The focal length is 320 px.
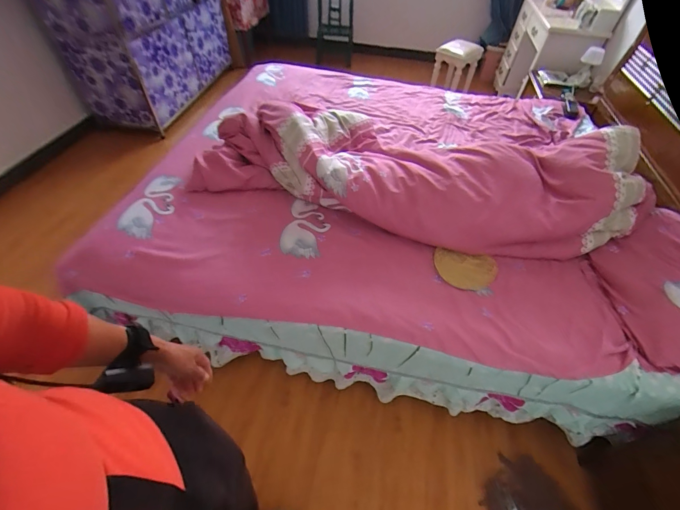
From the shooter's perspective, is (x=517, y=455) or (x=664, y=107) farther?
(x=664, y=107)

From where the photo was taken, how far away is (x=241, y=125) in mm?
1303

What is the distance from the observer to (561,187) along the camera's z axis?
3.709 feet

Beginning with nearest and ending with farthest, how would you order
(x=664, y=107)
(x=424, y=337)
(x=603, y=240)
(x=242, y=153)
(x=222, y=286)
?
(x=424, y=337), (x=222, y=286), (x=603, y=240), (x=242, y=153), (x=664, y=107)

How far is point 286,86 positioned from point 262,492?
206.2 centimetres

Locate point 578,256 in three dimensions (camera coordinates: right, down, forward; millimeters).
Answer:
(834, 5, 1128)

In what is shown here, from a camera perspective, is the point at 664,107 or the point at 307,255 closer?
the point at 307,255

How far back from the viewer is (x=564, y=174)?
3.680 feet

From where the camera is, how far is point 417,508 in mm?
1041

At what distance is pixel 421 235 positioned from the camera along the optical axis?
1140 millimetres

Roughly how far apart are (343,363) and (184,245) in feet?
2.27

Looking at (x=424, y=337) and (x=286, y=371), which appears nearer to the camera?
(x=424, y=337)

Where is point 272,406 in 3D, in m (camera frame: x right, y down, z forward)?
(-0.254, 0.568, 1.211)

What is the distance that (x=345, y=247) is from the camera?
1.11 meters

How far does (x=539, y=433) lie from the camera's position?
121.6cm

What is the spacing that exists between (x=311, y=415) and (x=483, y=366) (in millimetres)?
652

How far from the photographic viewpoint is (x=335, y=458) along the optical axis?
1119 millimetres

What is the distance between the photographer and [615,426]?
105.8 cm

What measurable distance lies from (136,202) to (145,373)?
96.6 cm

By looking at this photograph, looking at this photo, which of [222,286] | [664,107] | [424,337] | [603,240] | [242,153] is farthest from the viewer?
[664,107]

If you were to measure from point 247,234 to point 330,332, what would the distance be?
0.47 meters

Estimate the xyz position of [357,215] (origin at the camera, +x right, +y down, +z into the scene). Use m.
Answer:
(0.063, -0.147, 1.182)

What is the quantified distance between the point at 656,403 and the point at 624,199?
61.8 cm
